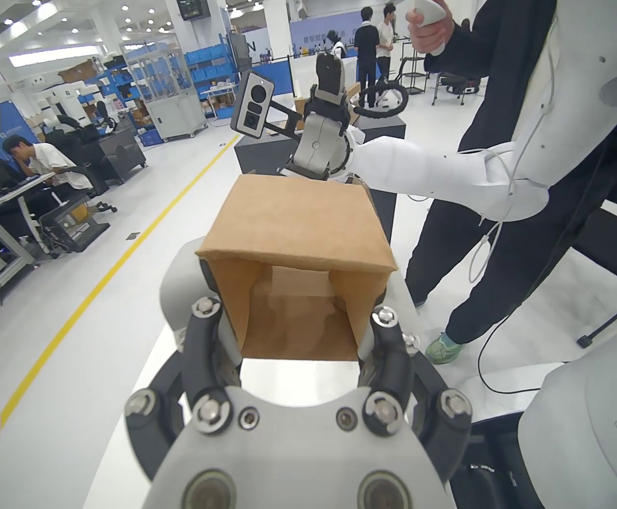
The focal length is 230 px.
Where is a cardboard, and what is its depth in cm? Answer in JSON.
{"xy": [299, 255], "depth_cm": 9.3}
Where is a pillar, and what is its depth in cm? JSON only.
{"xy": [275, 9], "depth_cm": 510.8}
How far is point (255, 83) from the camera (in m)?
0.248
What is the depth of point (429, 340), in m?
1.161
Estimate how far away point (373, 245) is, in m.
0.102
